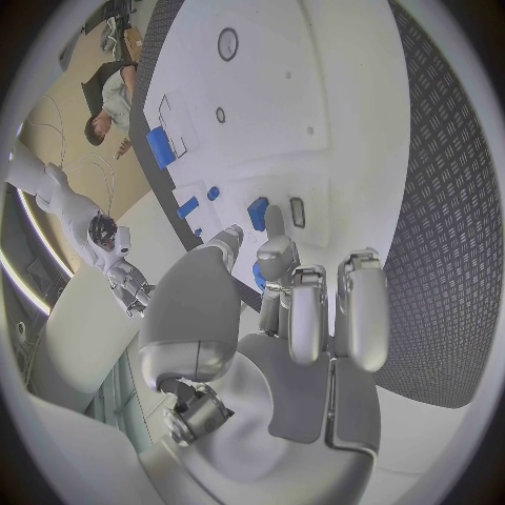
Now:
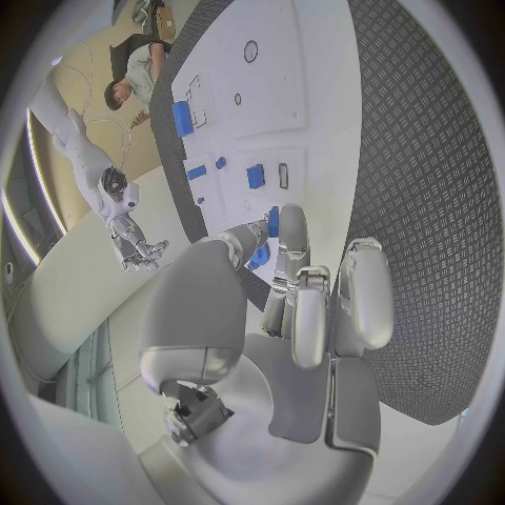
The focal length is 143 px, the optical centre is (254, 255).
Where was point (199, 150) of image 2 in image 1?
[186, 180]
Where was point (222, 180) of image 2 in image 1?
[219, 213]
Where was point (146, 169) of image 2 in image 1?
[138, 197]
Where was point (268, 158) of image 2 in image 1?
[275, 190]
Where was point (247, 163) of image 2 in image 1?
[246, 195]
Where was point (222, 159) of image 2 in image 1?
[214, 189]
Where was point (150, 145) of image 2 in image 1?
[140, 171]
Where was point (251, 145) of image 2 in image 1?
[249, 173]
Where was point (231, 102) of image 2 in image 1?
[213, 120]
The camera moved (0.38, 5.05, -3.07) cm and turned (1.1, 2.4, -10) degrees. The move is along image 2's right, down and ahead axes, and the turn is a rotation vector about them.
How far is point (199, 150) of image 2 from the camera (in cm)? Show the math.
Same point in image 1: (186, 180)
Lens distortion: too large to triangulate
Depth by eye: about 25.8 cm
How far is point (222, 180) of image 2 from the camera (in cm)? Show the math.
Same point in image 1: (219, 213)
Lens distortion: too large to triangulate
Depth by eye: about 24.8 cm
